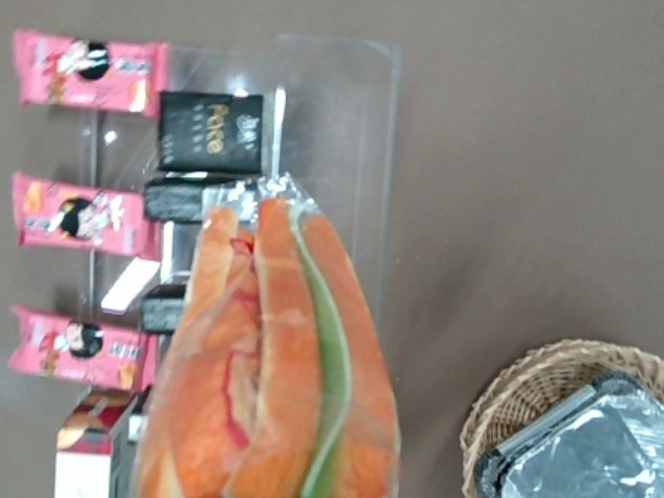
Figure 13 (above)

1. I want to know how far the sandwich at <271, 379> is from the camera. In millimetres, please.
approximately 117 mm
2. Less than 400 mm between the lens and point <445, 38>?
no
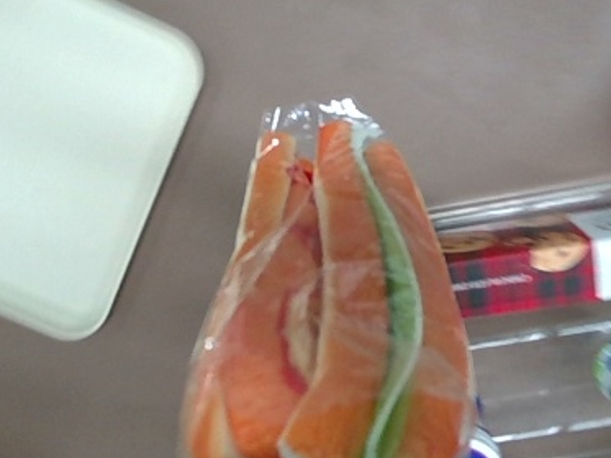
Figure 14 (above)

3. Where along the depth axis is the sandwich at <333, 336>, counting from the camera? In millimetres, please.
approximately 118 mm
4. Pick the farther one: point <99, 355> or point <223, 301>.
point <99, 355>
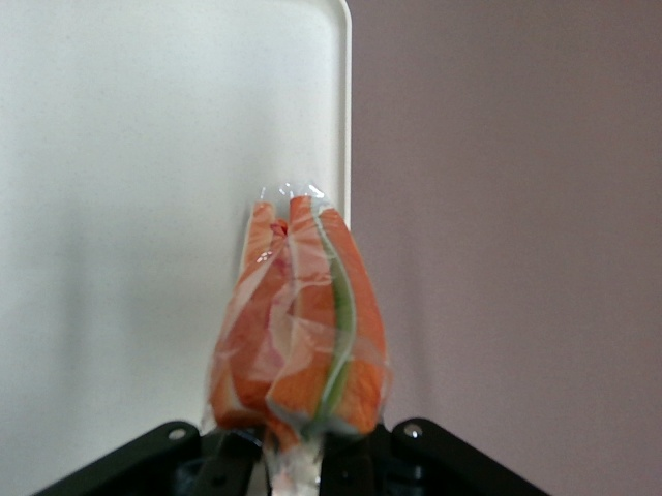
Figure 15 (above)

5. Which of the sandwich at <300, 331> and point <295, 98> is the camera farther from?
point <295, 98>
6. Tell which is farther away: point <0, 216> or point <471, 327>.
point <471, 327>
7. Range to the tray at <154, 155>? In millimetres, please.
approximately 218 mm
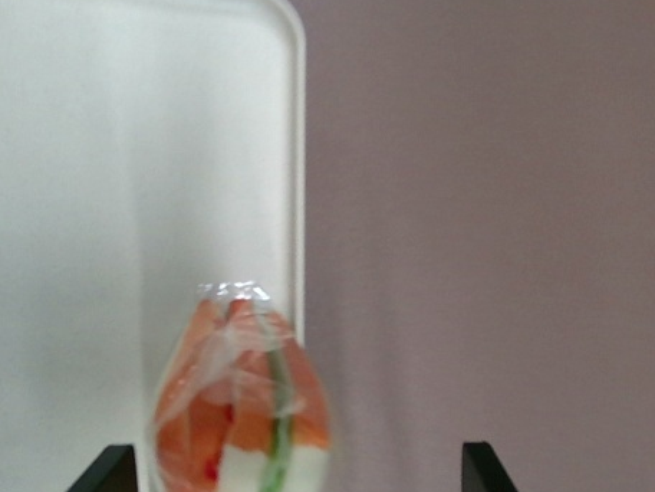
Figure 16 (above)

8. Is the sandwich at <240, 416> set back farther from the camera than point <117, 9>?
no
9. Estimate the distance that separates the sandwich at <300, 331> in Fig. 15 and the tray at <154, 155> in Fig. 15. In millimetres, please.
approximately 155 mm
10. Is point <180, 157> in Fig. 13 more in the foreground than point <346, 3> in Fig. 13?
yes
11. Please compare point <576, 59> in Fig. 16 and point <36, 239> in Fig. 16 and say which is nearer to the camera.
point <36, 239> in Fig. 16
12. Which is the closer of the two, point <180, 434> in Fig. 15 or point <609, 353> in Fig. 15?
point <180, 434> in Fig. 15
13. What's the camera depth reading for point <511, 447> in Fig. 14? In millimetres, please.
approximately 519 mm
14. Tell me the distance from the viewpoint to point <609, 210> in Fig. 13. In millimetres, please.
approximately 520 mm
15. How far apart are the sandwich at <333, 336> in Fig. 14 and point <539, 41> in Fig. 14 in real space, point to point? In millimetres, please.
approximately 422 mm
